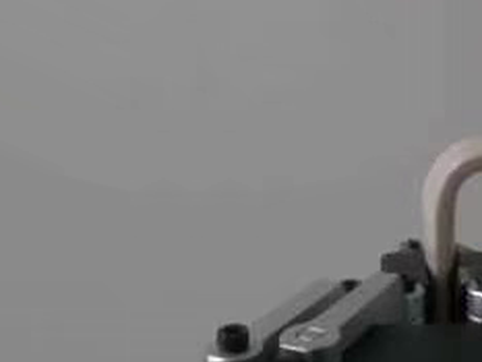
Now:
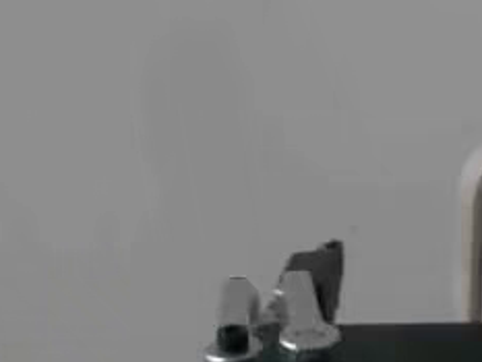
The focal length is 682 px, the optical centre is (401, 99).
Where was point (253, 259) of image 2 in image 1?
out of view
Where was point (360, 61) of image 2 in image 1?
out of view
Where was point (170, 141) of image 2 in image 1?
out of view
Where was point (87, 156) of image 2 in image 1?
out of view
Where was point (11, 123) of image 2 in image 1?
out of view
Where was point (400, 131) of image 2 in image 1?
out of view
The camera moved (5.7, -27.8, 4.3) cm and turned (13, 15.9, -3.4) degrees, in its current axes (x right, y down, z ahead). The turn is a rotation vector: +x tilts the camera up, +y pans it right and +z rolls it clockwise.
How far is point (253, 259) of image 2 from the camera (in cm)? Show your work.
Match in image 1: out of view, so can't triangulate
Depth by eye ≈ 55.7 cm
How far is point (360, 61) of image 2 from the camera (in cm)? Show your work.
Match in image 1: out of view, so can't triangulate
Depth by eye ≈ 55.4 cm
